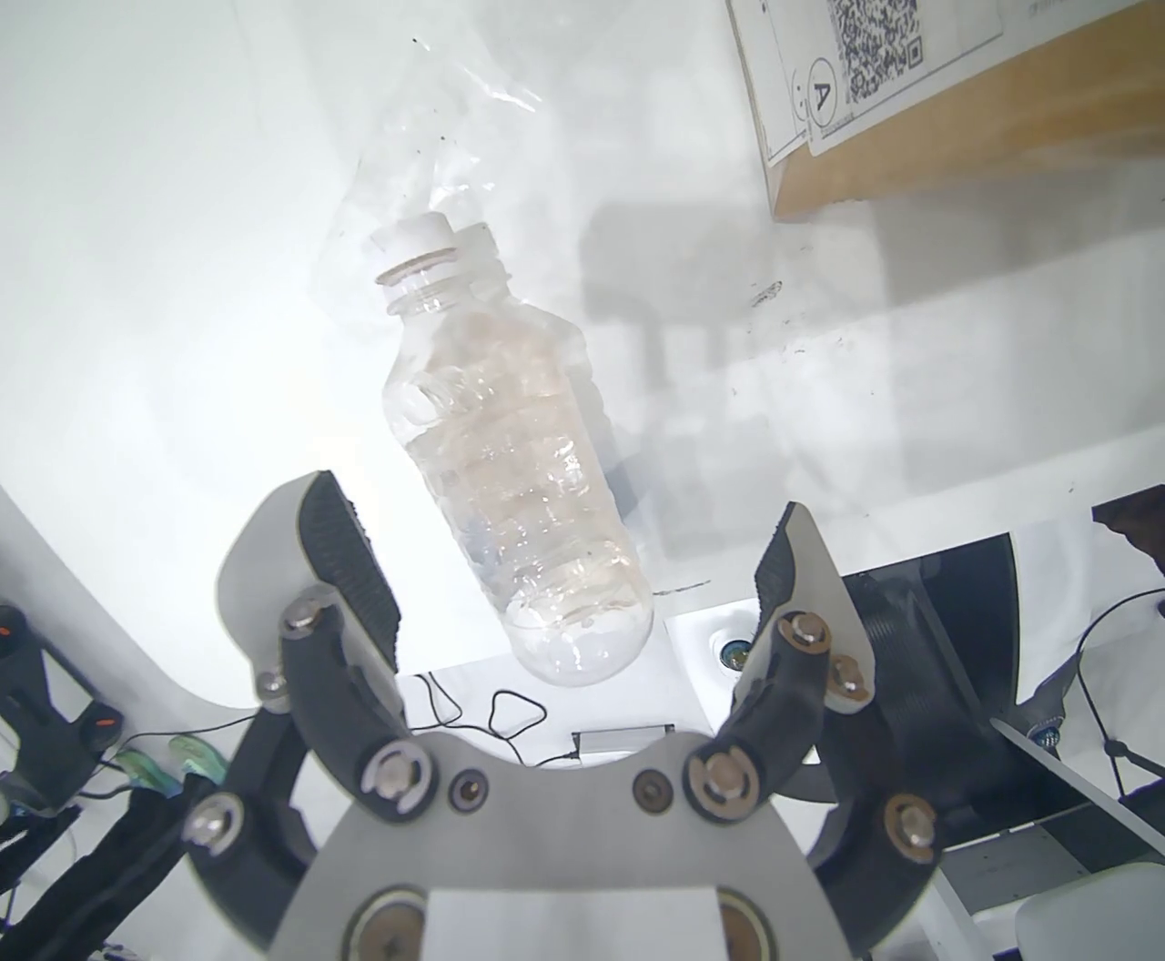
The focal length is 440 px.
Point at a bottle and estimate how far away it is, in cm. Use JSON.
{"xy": [479, 401], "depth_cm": 14.3}
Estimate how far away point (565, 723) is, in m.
1.225
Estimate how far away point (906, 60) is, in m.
0.072
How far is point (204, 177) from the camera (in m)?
0.160
